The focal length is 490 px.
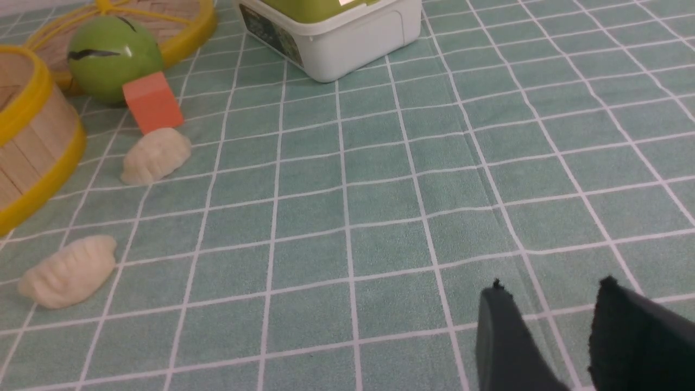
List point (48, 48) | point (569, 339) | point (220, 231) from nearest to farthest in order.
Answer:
point (569, 339) → point (220, 231) → point (48, 48)

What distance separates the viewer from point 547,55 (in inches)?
16.74

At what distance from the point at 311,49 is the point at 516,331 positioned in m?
0.370

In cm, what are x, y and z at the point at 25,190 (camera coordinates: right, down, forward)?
(-24.6, -1.0, 36.6)

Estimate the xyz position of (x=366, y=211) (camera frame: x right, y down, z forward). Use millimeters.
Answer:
(5, 5, 319)

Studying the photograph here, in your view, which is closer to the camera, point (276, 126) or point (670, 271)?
point (670, 271)

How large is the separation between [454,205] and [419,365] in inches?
4.39

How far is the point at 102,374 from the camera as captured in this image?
0.262m

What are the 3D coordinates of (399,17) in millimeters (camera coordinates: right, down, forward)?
(38, -168, 442)

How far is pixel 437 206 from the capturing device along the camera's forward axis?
31.3 centimetres

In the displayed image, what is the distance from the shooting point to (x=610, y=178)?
0.309 m

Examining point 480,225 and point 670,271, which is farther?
point 480,225

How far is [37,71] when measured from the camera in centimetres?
39.5

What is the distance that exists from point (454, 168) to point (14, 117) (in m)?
0.315

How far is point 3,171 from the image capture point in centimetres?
34.9

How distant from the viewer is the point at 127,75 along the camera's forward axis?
17.31 inches

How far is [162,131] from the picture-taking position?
0.391m

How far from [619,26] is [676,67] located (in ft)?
0.262

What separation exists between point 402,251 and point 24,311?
0.233 m

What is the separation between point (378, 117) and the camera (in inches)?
15.61

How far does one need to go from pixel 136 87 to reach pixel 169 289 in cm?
20.3

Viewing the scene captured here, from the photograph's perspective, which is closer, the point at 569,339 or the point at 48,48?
the point at 569,339

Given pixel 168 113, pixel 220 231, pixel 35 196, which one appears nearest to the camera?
pixel 220 231
